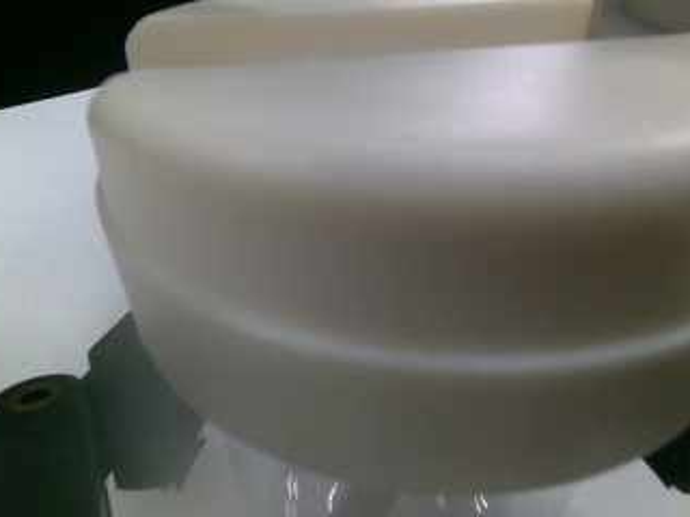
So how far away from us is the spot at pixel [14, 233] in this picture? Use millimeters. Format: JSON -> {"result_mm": 226}
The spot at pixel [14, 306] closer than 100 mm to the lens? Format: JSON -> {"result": false}
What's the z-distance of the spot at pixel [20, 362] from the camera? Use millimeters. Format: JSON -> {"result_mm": 163}
